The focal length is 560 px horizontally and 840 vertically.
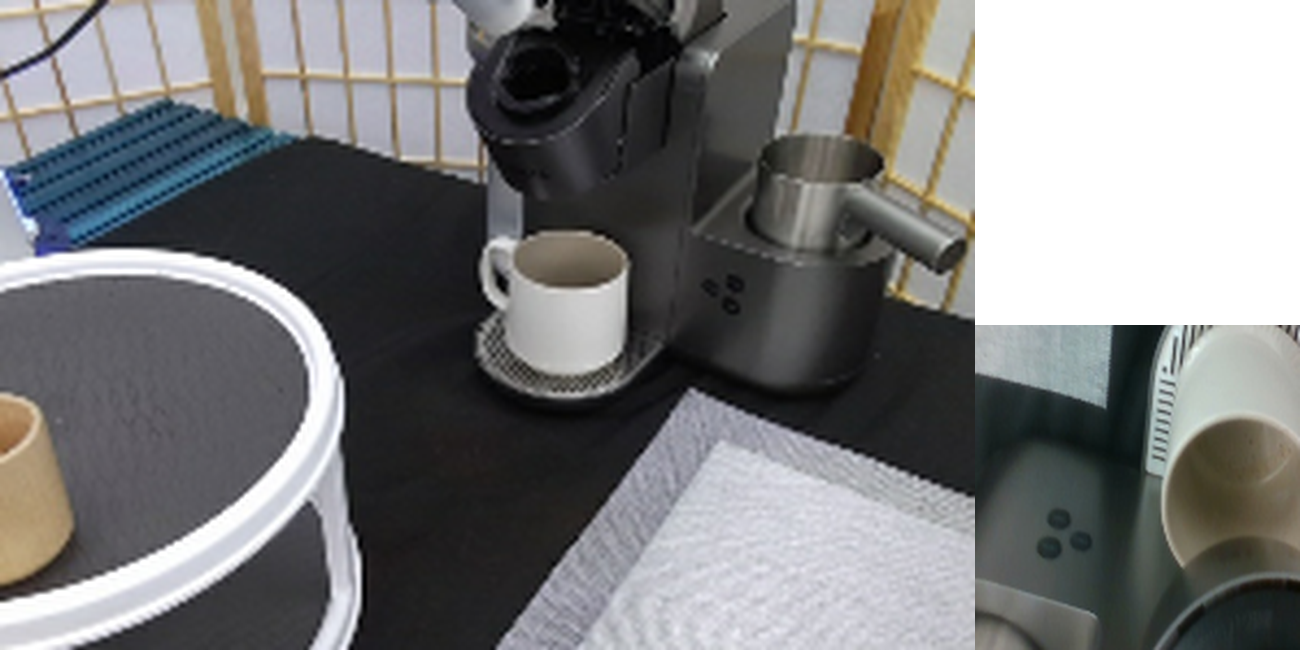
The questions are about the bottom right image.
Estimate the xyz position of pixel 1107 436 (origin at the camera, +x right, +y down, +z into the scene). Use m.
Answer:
(-0.025, -0.028, 0.461)

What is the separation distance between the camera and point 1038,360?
1.480 ft

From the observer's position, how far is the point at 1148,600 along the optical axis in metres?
0.366

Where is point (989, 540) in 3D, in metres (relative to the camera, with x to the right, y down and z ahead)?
(-0.099, 0.024, 0.383)

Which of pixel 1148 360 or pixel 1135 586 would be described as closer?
pixel 1135 586

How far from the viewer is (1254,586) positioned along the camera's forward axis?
207 mm

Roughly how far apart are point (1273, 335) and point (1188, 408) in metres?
0.071

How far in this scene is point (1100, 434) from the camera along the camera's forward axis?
462mm

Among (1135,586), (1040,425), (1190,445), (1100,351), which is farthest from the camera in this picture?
(1040,425)

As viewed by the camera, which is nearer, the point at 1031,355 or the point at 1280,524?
the point at 1280,524

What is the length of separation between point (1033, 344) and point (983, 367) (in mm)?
48

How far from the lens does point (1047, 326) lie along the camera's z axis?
43.8 cm

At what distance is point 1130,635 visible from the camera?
34.8cm

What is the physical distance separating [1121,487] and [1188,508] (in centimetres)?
6.8

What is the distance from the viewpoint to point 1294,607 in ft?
0.678

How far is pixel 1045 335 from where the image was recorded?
1.450 feet

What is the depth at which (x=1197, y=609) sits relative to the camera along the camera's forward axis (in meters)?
0.209

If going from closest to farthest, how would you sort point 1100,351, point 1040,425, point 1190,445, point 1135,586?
point 1135,586, point 1190,445, point 1100,351, point 1040,425

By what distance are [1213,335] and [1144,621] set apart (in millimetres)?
134

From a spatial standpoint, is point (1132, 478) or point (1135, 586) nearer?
point (1135, 586)

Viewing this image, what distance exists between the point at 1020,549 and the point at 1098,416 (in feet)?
0.366

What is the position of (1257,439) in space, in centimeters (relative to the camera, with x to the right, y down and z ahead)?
(8.7, -2.3, 40.8)

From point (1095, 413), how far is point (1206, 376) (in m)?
0.131
